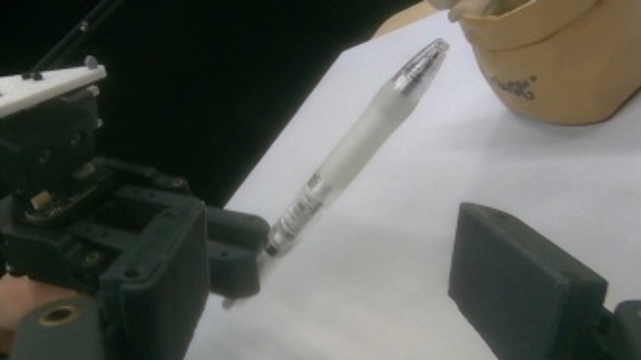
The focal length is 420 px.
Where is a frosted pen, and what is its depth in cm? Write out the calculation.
Position in the image: (393, 104)
Opposite edges: (343, 137), (369, 158)
Size in pixels = √((369 − 343)² + (158 − 137)²) = 33 px
Actual size ≈ 1.0 cm
Distance from the camera = focal length × actual size / size in pixels = 420 × 1.0 / 33 = 12.7 cm
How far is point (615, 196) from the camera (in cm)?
18.0
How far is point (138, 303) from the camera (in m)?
0.067
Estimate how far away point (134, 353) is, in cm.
6.9
